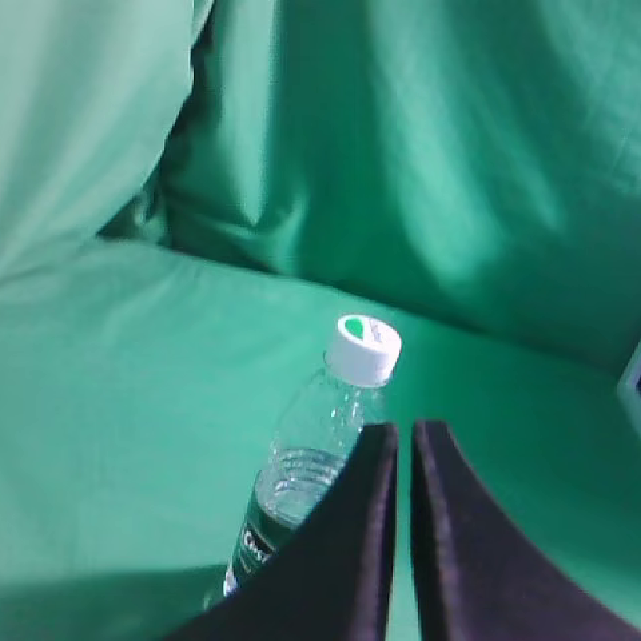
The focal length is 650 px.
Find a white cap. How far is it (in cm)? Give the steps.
Position in the image: (362, 354)
Endpoints: (352, 383), (375, 319)
Size in pixels = √((375 - 352)² + (383 - 319)²) = 68 px
Physical size ≈ 3.0 cm
Distance from the camera = focal length × physical size / size in pixels = 650 × 3.0 / 68 = 28.7 cm
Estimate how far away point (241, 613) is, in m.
0.063
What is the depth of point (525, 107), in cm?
65.5
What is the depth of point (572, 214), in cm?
69.3
